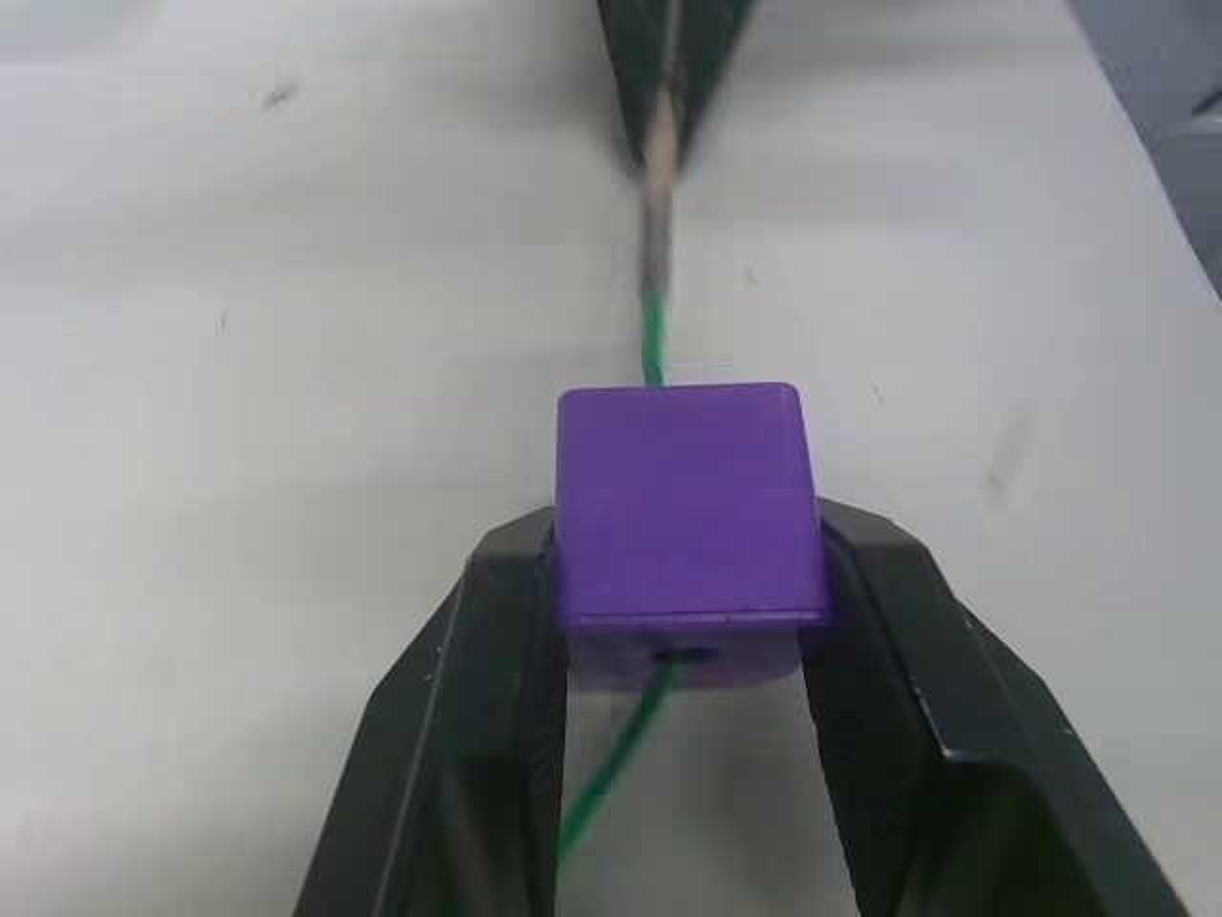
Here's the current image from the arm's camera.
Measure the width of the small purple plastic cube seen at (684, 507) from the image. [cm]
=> Approx. 2.8 centimeters.
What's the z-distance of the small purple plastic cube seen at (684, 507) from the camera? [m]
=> Approx. 0.081 meters.
